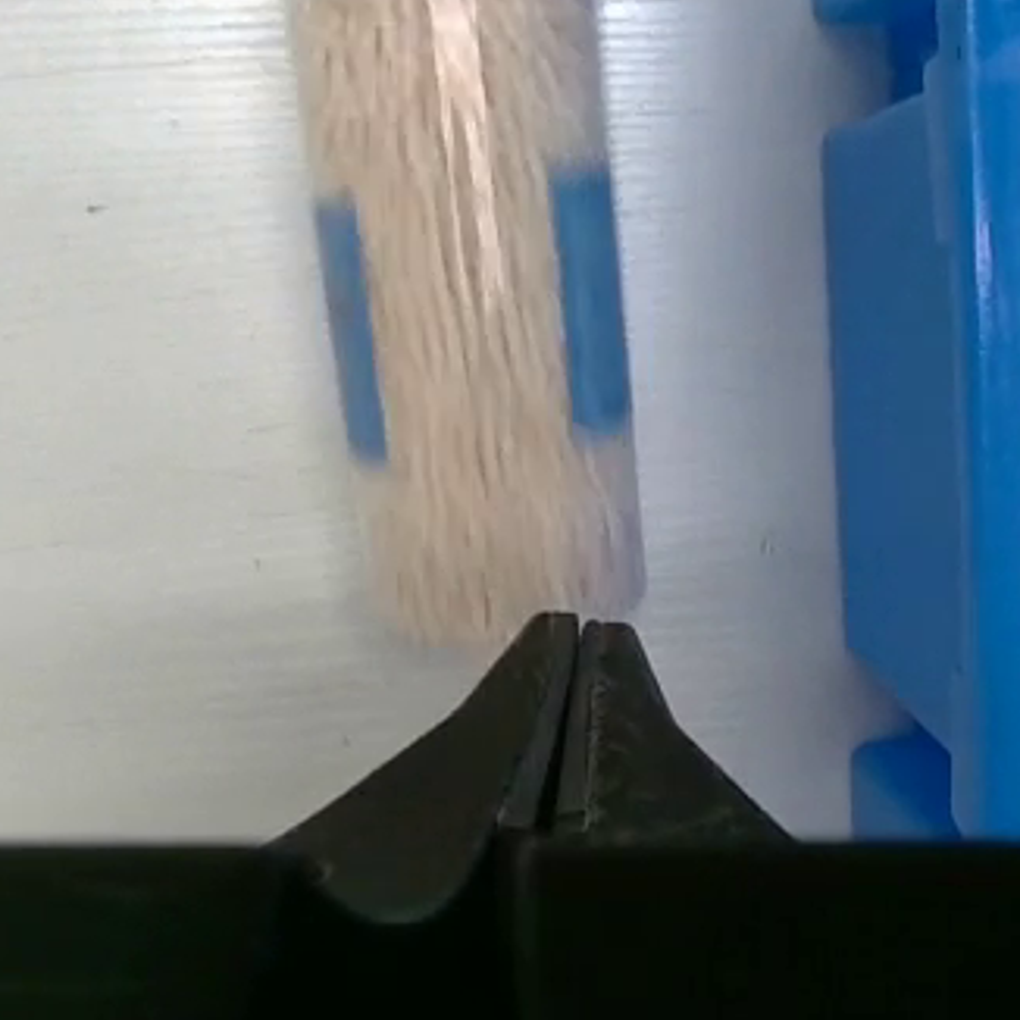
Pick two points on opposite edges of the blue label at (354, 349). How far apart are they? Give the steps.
Real size ≈ 4.8 cm
Opposite edges: (334, 205), (370, 462)
Apparent size = √((370 − 334)² + (462 − 205)²) = 260 px
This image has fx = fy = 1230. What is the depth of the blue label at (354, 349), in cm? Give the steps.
Depth = focal length × real size ÷ apparent size = 1230 × 4.8 ÷ 260 = 22.7 cm
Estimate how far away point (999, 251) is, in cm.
18.5
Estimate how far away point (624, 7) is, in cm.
27.7
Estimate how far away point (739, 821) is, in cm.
8.6
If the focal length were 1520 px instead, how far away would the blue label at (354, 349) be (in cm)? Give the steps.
Depth = focal length × real size ÷ apparent size = 1520 × 4.8 ÷ 260 = 28.1 cm
